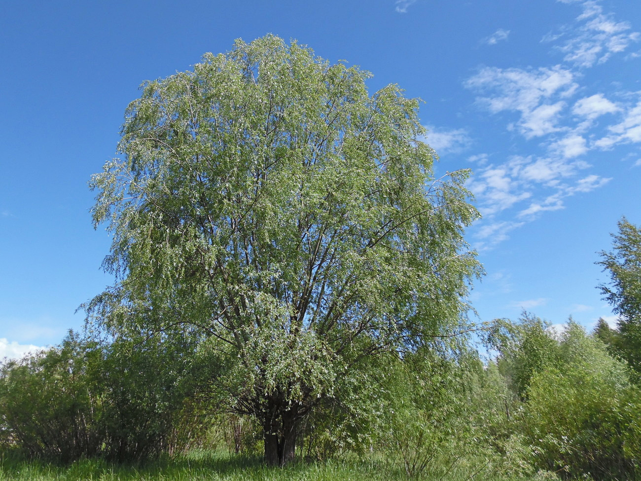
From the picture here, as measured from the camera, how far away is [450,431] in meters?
9.77

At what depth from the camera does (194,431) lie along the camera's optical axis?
44.9 feet

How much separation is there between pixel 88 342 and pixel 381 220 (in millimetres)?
10384

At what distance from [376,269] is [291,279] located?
2232mm

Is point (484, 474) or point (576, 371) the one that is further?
point (576, 371)

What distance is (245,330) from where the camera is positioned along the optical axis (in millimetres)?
8773

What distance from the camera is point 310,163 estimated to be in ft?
39.5

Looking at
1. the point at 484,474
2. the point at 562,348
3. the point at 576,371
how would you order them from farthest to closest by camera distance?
the point at 562,348, the point at 576,371, the point at 484,474

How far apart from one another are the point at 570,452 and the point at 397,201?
34.5ft

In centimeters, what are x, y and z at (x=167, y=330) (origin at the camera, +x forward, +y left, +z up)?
(987, 414, -242)

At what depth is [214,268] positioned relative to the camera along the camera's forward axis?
9.91 metres

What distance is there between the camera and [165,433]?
11.7 meters

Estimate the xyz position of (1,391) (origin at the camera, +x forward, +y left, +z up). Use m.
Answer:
(10.99, 9.59, -4.56)

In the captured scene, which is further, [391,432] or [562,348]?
[562,348]

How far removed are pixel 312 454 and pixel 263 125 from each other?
36.3 ft

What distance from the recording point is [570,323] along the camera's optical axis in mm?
36156

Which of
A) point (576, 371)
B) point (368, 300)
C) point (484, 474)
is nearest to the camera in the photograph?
point (368, 300)

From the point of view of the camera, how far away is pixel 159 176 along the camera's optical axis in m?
9.68

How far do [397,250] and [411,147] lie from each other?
3.96 meters

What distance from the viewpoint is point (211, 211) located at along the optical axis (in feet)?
33.1

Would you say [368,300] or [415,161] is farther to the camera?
[415,161]

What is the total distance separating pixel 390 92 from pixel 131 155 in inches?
355

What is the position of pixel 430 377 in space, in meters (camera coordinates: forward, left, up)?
(10.20, -3.08, -3.83)
